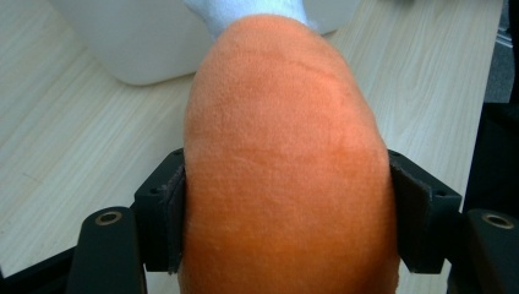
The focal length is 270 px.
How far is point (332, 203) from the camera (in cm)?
6.8
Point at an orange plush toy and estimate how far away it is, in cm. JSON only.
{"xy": [290, 221], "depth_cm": 6.5}
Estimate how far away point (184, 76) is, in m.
0.250
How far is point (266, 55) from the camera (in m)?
0.080
